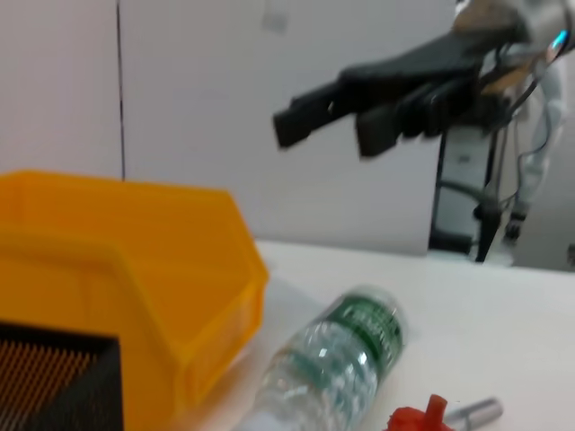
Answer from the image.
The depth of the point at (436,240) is 2302 millimeters.
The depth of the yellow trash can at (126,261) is 274 millimeters.
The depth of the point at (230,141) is 691 millimeters.
